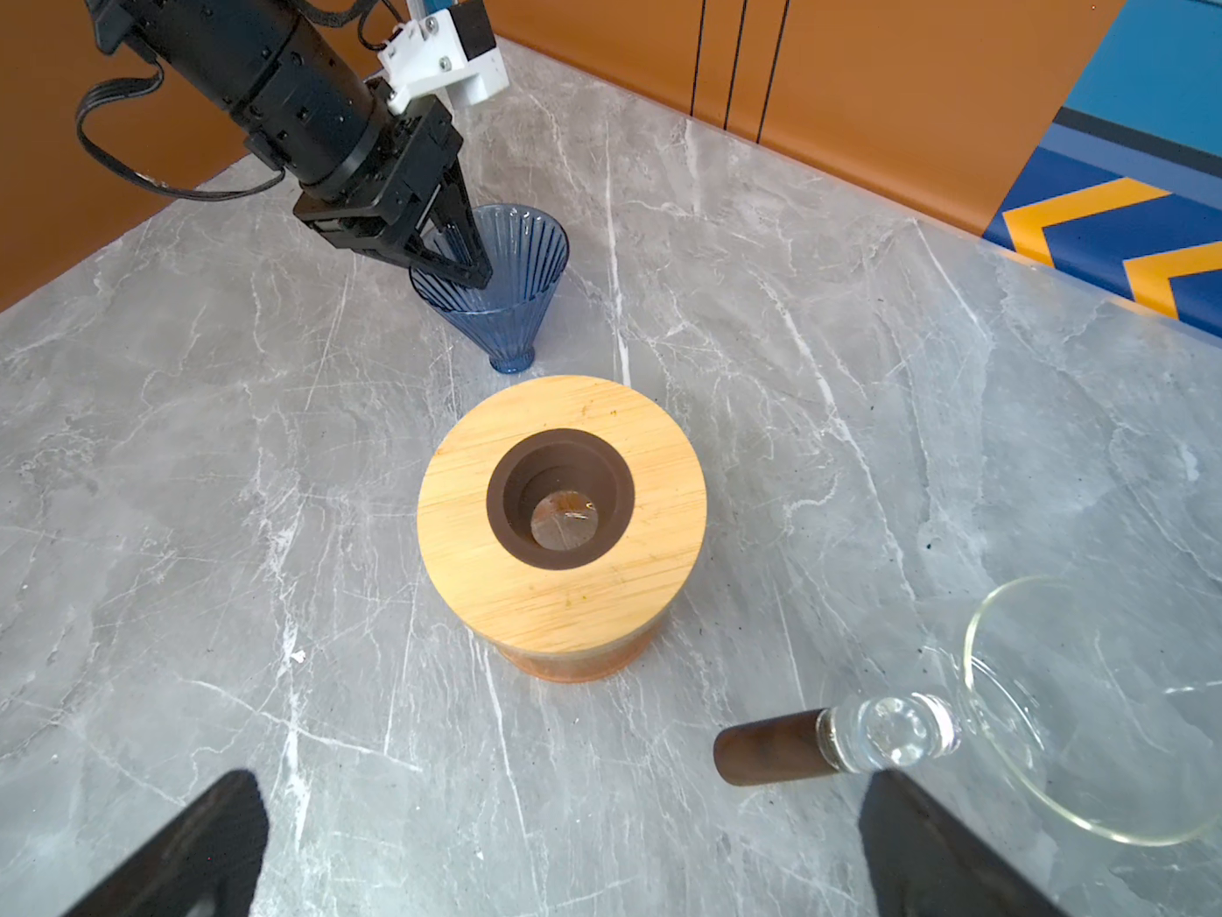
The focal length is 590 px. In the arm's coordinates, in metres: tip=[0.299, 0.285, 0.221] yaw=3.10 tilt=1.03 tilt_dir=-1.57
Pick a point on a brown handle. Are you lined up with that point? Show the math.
Brown handle: pixel (763, 751)
Where the gripper would land if lowered vertically: (598, 836)
Offset right in the image ≈ 0.065 m
Offset up in the image ≈ 0.024 m
Image right, in the arm's axes = (cos(yaw), sin(yaw)) = (cos(3.10), sin(3.10)) = (-0.999, 0.042)
Image up, in the arm's axes = (-sin(yaw), cos(yaw)) = (-0.042, -0.999)
Move = offset right * image right + offset up * image up = 0.065 * (-0.999, 0.042) + 0.024 * (-0.042, -0.999) = (-0.066, -0.021) m
Target = tip + move = (0.299, 0.285) + (-0.066, -0.021) = (0.233, 0.264) m
Length of the move = sqrt((-0.066)^2 + (-0.021)^2) = 0.069 m
Lined up (within 0.02 m)? 0.069 >= 0.02, so no
